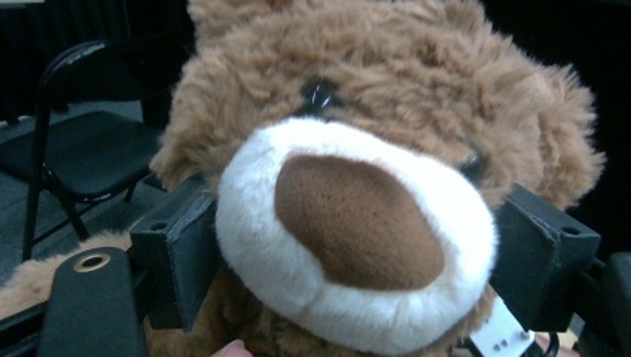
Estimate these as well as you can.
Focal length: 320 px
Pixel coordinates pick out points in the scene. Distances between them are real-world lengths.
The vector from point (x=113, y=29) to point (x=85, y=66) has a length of 150.1 cm.
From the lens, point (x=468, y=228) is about 7.5 cm away.
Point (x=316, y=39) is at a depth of 8.8 cm.
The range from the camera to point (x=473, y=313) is 8.5 cm.
